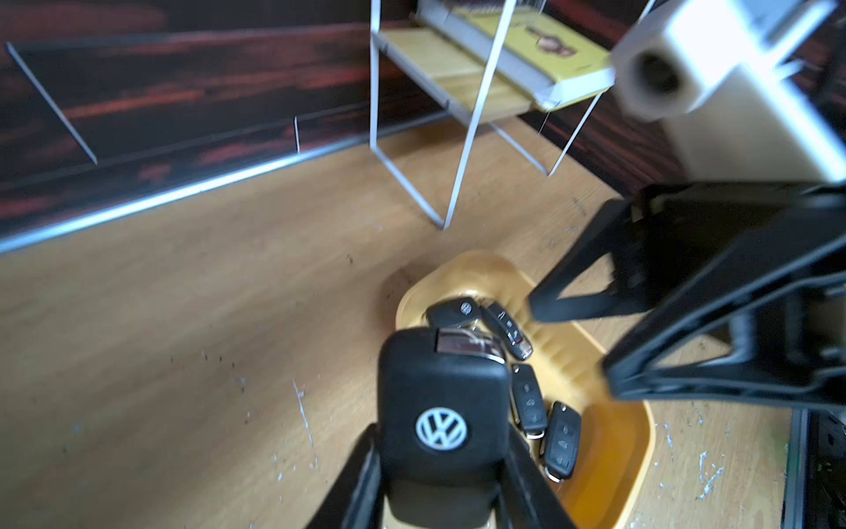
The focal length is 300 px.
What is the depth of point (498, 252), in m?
0.443
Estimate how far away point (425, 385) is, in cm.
6.9
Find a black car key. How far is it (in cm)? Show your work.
Pixel: (559, 450)
Opposite edges: (543, 438), (578, 446)
Span in pixels = √((578 - 543)² + (446 - 438)²) = 36 px
True span ≈ 3.5 cm
Depth = focal length × true span / span in pixels = 300 × 3.5 / 36 = 29.2 cm
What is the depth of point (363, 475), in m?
0.071
